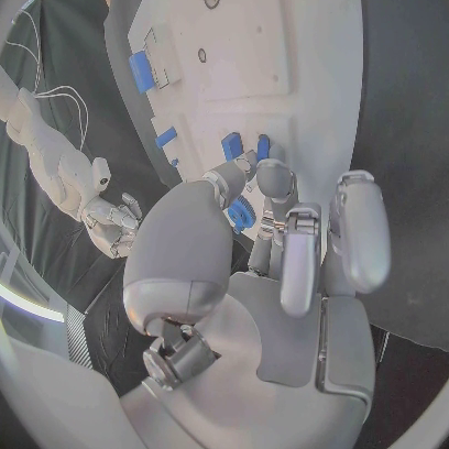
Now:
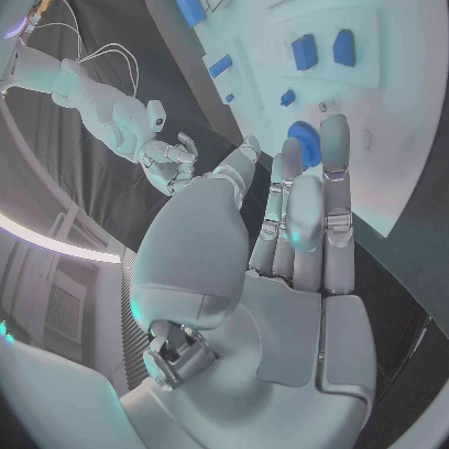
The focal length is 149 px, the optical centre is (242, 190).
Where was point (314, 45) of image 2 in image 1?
[240, 142]
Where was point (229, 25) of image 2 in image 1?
[175, 103]
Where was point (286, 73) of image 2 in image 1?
[220, 155]
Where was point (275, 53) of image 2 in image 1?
[212, 137]
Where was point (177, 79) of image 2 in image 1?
[127, 128]
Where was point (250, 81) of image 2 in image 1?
[191, 155]
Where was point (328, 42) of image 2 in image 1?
[251, 142]
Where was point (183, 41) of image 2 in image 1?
[135, 97]
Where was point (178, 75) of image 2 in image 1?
[129, 123]
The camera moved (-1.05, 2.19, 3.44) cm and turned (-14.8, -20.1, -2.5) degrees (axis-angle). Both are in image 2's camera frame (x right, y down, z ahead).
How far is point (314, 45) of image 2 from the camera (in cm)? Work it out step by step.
Same point in image 1: (240, 142)
Lens distortion: too large to triangulate
Estimated depth ≈ 10.0 cm
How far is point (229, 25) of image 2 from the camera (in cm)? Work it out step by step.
Same point in image 1: (175, 103)
Lens distortion: too large to triangulate
Estimated depth ≈ 17.1 cm
